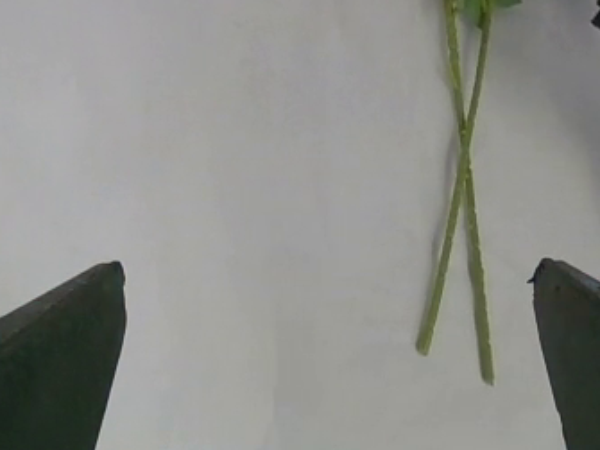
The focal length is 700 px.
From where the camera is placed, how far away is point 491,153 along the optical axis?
0.427m

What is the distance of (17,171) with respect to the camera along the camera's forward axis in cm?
32.5

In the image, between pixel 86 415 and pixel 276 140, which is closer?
pixel 86 415

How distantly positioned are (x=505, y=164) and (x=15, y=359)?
37.4 cm

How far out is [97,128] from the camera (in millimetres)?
343

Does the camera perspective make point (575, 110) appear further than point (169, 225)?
Yes

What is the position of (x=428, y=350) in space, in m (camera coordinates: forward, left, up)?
(0.380, -0.070, -0.068)

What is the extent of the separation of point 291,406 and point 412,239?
0.115 m

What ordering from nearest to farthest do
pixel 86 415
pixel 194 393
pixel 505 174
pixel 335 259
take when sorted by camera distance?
pixel 86 415 < pixel 194 393 < pixel 335 259 < pixel 505 174

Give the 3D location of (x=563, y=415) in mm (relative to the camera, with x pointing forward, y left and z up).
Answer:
(131, -50, -36)

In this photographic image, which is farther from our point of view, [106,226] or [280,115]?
[280,115]

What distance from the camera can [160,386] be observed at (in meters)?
0.326

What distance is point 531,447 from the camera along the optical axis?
389 millimetres

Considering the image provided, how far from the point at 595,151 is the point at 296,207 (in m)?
0.223

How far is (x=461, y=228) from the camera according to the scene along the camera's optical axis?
40.7 centimetres

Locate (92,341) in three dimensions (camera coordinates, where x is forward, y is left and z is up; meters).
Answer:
(0.132, 0.038, -0.021)

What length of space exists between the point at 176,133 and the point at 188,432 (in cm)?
14.5

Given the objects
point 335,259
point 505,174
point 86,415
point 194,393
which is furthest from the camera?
point 505,174

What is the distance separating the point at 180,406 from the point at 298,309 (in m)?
0.074

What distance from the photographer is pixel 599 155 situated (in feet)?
1.509

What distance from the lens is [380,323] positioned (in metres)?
0.374

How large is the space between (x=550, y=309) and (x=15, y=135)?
271 millimetres

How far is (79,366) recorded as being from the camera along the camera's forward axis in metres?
0.125
